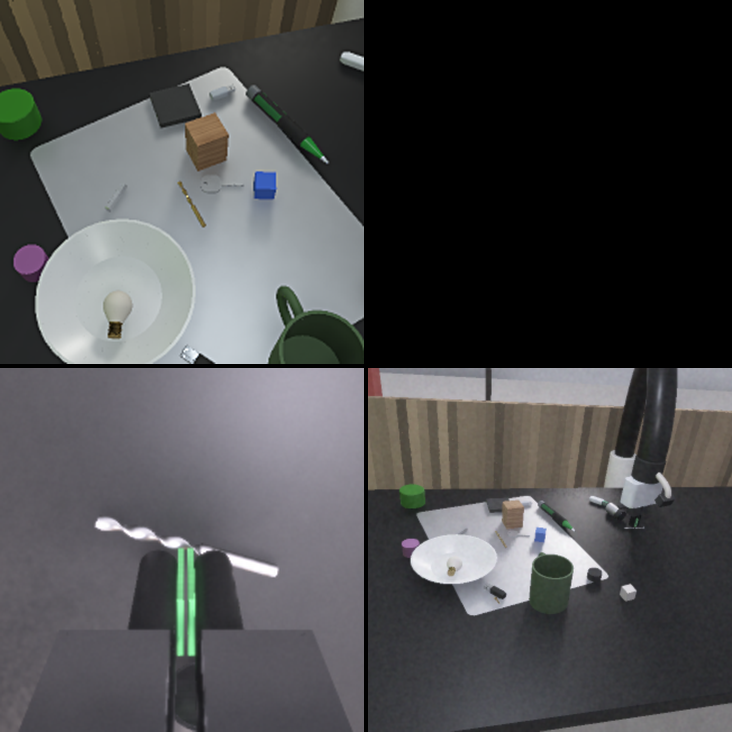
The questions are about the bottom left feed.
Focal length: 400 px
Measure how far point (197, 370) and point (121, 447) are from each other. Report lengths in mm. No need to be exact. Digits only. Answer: 27
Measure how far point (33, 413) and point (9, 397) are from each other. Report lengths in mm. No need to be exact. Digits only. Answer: 6
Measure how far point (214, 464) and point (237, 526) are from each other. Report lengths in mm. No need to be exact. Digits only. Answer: 20
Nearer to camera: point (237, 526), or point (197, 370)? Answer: point (197, 370)
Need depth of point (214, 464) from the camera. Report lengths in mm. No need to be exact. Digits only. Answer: 102
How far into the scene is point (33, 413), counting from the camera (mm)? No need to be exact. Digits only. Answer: 94
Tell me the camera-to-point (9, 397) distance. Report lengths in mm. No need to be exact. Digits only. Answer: 92
